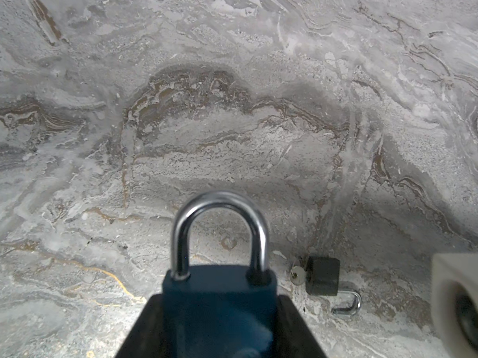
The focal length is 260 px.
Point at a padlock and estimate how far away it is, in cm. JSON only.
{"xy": [219, 300], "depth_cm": 8.1}
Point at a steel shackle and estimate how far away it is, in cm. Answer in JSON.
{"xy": [217, 199], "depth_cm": 8.5}
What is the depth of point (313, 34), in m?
0.28
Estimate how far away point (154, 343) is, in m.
0.08
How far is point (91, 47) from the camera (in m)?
0.23
